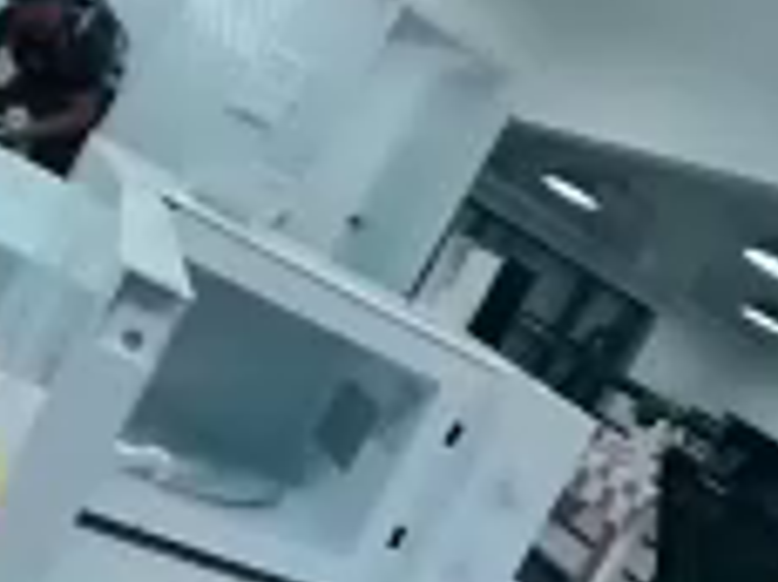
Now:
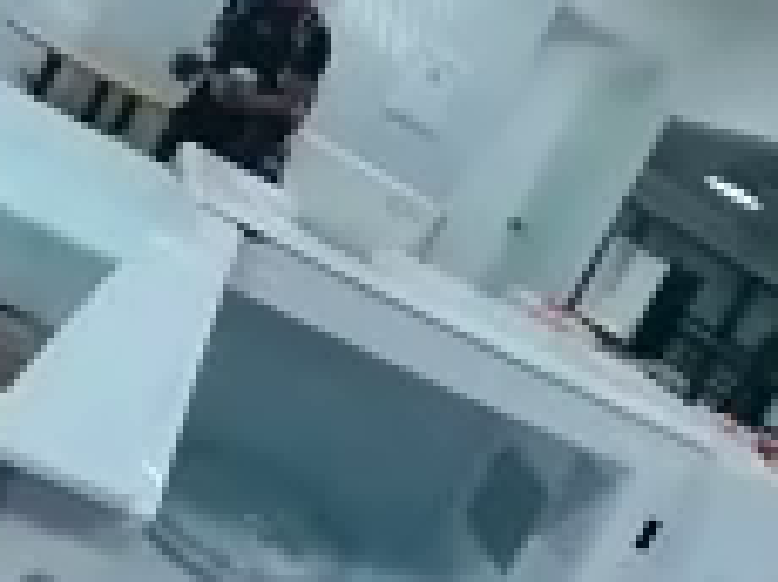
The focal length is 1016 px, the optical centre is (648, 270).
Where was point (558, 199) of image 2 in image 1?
[399, 196]
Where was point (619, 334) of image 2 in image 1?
[460, 324]
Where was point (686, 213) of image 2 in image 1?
[524, 211]
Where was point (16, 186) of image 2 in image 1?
out of view
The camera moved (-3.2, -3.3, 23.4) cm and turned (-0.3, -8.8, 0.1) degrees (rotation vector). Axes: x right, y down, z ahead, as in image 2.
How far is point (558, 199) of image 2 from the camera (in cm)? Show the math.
In image 1: (399, 196)
Lens distortion: small
With the camera's turn undone = (399, 196) rotated by (0.3, 8.8, -0.1) degrees = (559, 193)
Shift in y = 193 - 199 = -6 px, too small to triangulate
Estimated depth ≈ 603.6 cm
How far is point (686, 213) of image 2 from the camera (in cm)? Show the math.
In image 1: (524, 211)
Lens distortion: small
With the camera's turn undone = (524, 211) rotated by (0.3, 8.8, -0.1) degrees = (681, 206)
Shift in y = 206 - 213 = -7 px, too small to triangulate
Estimated depth ≈ 611.7 cm
